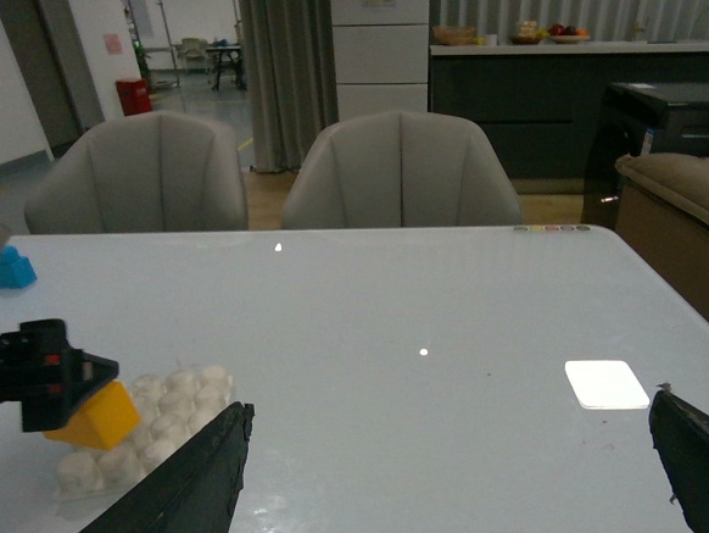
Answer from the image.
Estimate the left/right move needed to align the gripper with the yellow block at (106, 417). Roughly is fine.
Left 221mm

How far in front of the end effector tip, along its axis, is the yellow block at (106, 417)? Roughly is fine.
Roughly 190mm

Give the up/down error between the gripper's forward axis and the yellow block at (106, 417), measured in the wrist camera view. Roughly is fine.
Down 188mm

